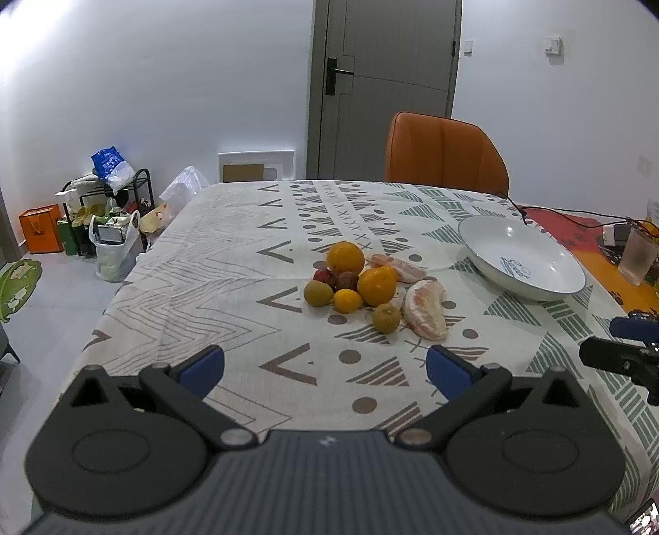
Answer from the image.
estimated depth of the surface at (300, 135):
65 inches
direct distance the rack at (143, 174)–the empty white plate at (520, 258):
77 inches
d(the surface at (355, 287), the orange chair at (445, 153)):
31 inches
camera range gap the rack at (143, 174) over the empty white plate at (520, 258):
46 inches
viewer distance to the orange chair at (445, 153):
35 inches
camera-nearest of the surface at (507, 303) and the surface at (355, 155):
the surface at (507, 303)
